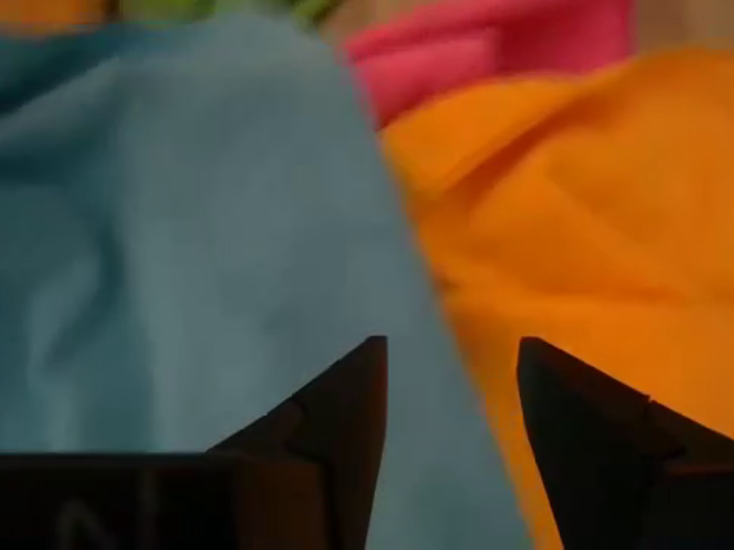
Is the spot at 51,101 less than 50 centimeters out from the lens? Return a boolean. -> True
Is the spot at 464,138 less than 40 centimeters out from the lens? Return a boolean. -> True
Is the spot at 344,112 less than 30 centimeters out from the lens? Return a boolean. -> True
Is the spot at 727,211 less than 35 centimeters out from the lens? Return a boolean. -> True
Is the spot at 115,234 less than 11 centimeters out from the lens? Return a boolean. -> False
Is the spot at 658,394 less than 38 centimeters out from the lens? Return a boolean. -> True
